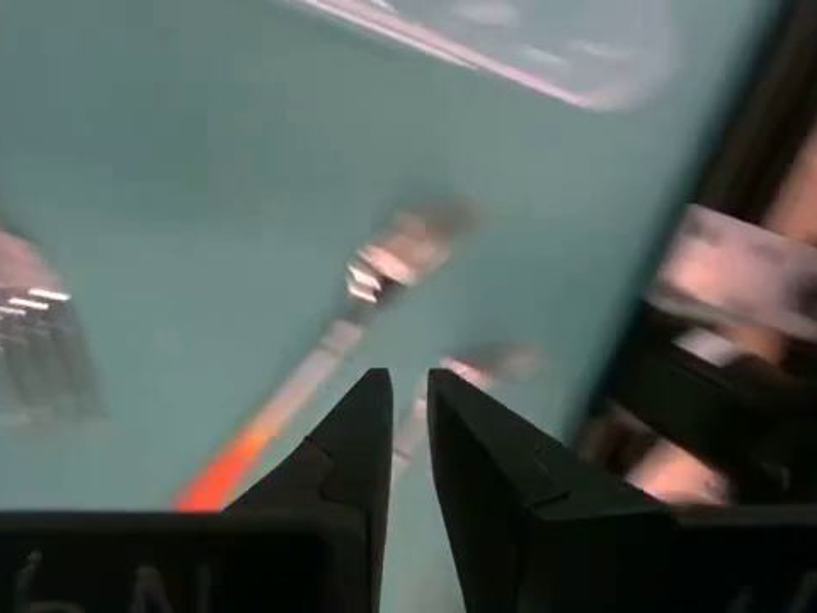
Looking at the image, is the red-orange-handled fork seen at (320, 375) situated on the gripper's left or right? Left, that's it.
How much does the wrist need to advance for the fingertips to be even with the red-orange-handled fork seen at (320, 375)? Around 11.2 centimetres to go.
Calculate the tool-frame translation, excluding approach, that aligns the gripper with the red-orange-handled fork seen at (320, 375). Go 3.1 centimetres to the left and 5.5 centimetres down.
